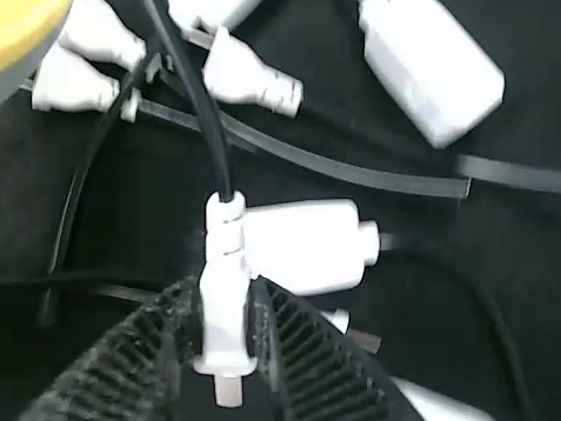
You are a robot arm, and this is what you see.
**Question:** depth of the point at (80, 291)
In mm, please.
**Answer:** The camera is separated from the point at (80, 291) by 210 millimetres.

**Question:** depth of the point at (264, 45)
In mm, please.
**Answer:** The camera is separated from the point at (264, 45) by 214 millimetres.

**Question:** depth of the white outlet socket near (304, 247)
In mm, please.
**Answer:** The camera is separated from the white outlet socket near (304, 247) by 196 millimetres.

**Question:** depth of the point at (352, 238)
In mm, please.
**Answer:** The camera is separated from the point at (352, 238) by 199 millimetres.

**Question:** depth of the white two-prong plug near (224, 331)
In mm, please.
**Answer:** The camera is separated from the white two-prong plug near (224, 331) by 127 millimetres.

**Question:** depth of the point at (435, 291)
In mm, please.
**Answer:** The camera is separated from the point at (435, 291) by 217 millimetres.

